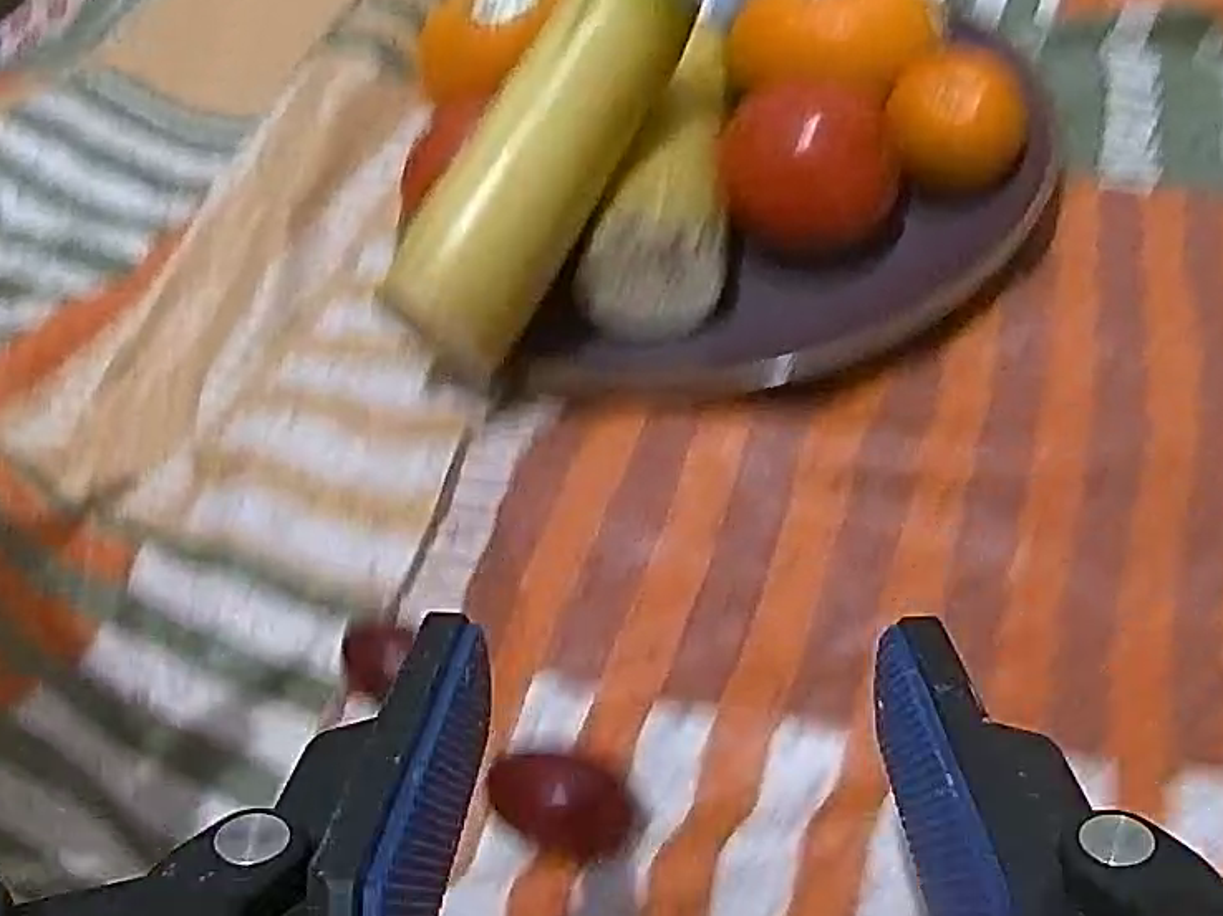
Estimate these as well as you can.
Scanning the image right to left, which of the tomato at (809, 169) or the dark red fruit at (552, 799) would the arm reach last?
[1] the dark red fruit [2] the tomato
1

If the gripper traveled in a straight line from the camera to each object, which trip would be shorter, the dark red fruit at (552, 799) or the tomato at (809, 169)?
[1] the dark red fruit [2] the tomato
1

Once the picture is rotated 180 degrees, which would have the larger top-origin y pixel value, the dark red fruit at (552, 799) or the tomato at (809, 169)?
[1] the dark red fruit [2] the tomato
2

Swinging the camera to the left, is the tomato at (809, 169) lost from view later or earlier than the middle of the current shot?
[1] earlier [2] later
1

